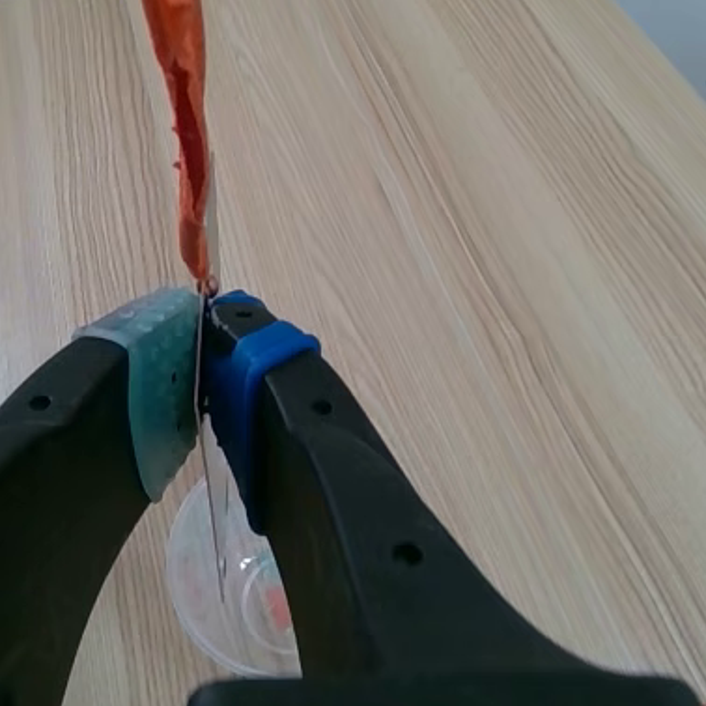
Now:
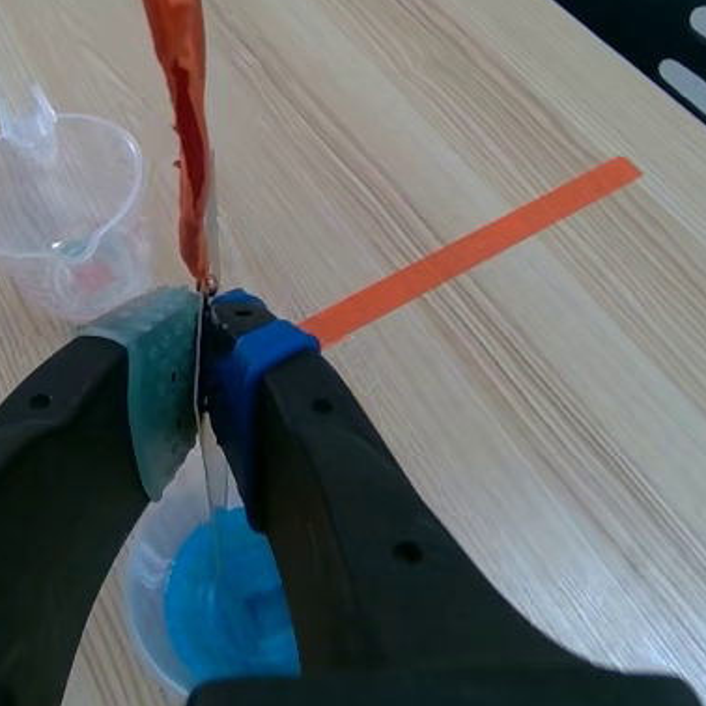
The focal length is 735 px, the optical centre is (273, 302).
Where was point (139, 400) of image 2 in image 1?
on the gripper
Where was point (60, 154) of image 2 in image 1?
hidden
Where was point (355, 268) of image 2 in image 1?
hidden
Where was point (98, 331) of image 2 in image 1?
on the gripper
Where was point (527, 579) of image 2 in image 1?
out of view
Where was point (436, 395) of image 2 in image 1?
out of view
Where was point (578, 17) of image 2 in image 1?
out of view
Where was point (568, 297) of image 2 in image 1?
out of view
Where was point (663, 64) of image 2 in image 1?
out of view
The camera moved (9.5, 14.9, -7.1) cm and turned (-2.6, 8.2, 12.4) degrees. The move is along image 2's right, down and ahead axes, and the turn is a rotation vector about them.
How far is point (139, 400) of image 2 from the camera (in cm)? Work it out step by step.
In image 1: it moves with the camera, so can't triangulate
Depth by eye ≈ 10.3 cm
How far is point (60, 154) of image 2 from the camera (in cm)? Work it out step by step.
In image 1: hidden, so can't triangulate
Depth by eye ≈ 40.8 cm
